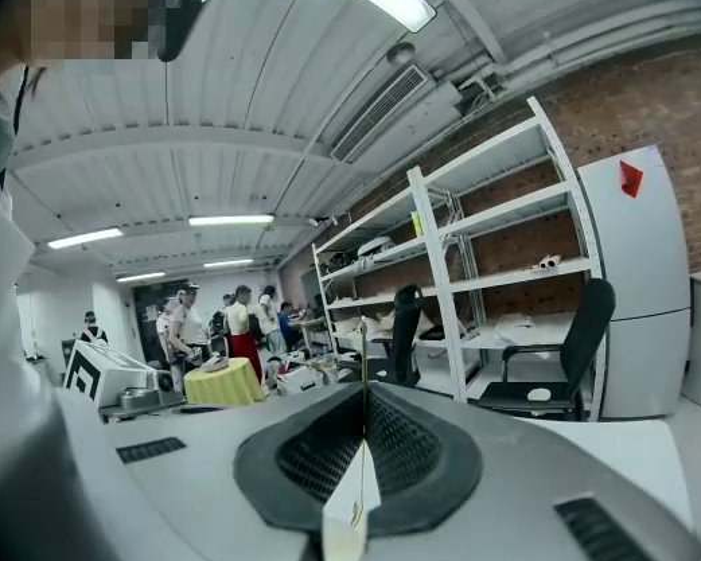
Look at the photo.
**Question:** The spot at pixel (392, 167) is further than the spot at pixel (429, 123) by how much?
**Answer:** 2.3 ft

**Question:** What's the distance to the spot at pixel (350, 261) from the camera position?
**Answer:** 8.3 ft

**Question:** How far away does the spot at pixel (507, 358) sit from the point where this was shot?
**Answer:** 3.0 ft

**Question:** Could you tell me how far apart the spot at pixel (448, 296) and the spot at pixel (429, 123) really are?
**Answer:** 5.5 ft

